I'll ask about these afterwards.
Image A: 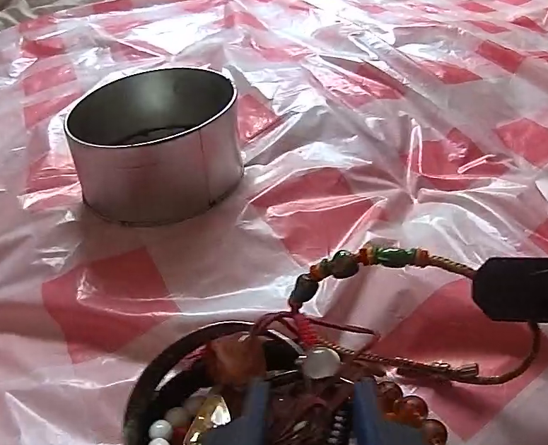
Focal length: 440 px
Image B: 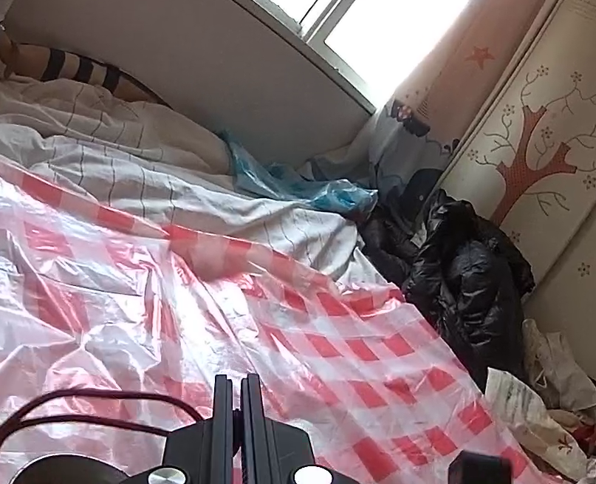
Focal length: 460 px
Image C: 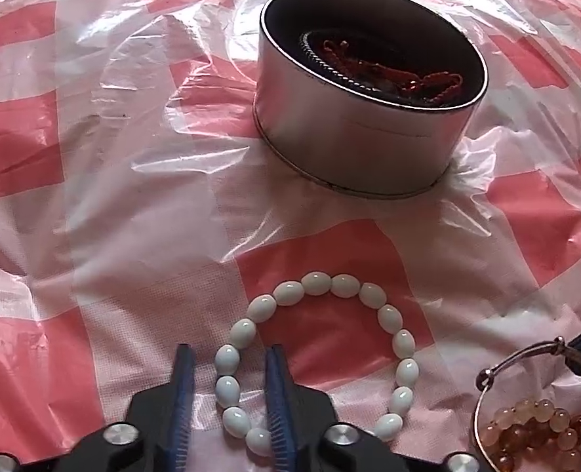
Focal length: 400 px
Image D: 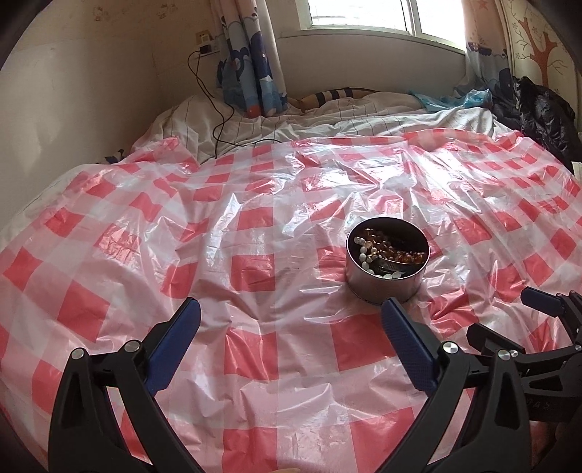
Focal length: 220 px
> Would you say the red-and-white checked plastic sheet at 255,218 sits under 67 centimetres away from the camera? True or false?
true
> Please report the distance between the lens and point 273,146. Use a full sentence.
Point 273,146 sits 59.7 centimetres from the camera.
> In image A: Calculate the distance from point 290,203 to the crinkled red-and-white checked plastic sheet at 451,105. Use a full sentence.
Between point 290,203 and the crinkled red-and-white checked plastic sheet at 451,105, the distance is 18.2 centimetres.
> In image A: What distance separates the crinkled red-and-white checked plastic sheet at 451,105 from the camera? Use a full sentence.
From the lens, the crinkled red-and-white checked plastic sheet at 451,105 is about 32.0 centimetres away.
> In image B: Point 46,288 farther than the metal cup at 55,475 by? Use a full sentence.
Point 46,288 is farther from the camera than the metal cup at 55,475 by 18.4 centimetres.
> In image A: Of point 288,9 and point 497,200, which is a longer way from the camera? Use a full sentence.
Measured from the camera, the farther of point 288,9 and point 497,200 is point 288,9.
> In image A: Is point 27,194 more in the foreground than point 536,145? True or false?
true
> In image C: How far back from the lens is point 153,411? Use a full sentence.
The depth of point 153,411 is 8.2 centimetres.
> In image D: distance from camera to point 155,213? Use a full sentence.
Point 155,213 has a depth from the camera of 33.2 centimetres.
